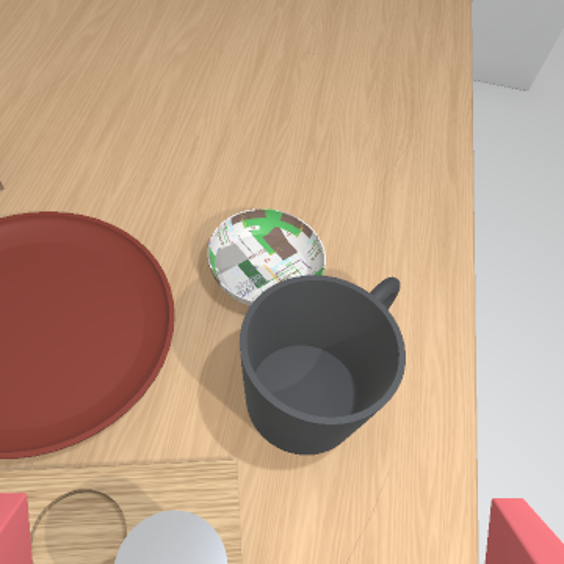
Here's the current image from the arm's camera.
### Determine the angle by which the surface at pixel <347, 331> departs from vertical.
about 7 degrees

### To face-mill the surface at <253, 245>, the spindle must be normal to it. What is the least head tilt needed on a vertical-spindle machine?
about 0 degrees

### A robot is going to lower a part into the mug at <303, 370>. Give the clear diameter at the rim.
about 8.5 cm

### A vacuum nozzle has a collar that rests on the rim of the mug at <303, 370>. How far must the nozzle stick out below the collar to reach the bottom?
about 6.7 cm

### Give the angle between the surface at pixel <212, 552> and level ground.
about 0 degrees

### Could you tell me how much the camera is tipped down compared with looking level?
about 55 degrees

